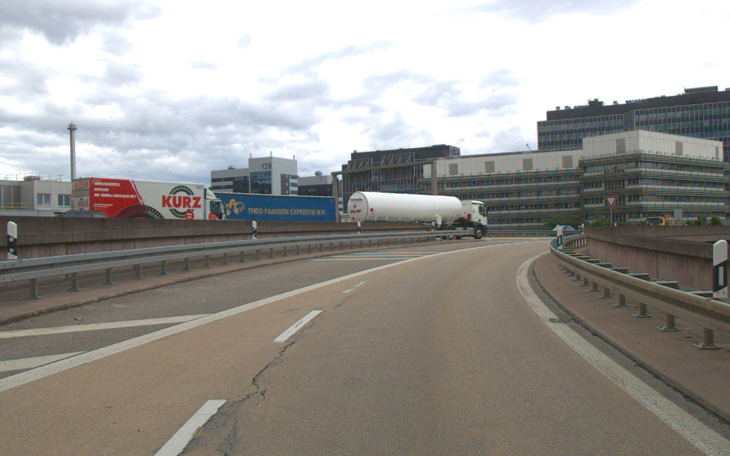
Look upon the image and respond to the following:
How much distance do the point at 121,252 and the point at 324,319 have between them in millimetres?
5568

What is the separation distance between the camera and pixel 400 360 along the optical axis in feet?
26.4

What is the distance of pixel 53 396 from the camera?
20.6 ft

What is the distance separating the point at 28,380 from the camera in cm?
685

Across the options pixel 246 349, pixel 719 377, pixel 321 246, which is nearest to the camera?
pixel 719 377

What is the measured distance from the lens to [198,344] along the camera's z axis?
29.2 ft

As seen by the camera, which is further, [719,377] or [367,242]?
[367,242]

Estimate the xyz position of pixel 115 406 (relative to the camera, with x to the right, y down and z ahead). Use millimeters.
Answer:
(-1991, 1358, 5970)

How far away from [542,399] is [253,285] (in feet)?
35.0

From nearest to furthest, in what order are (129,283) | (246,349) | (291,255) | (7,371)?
(7,371) → (246,349) → (129,283) → (291,255)

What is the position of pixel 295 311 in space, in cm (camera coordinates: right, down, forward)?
(-113, 130, 1204)

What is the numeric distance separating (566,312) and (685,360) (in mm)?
4773

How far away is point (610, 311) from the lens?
38.1 feet

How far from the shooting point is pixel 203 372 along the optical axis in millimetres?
7288

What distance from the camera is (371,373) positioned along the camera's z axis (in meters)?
7.36

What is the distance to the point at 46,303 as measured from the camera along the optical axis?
1198 cm

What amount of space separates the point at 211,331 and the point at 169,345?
1160 mm

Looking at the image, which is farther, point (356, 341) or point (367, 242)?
point (367, 242)

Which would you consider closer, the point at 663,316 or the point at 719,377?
the point at 719,377

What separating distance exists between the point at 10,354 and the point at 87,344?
2.80 ft

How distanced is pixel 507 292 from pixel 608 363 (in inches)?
305

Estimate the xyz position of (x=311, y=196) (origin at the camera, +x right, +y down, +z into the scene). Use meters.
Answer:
(-4.89, -2.78, 67.76)

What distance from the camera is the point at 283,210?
65535 millimetres
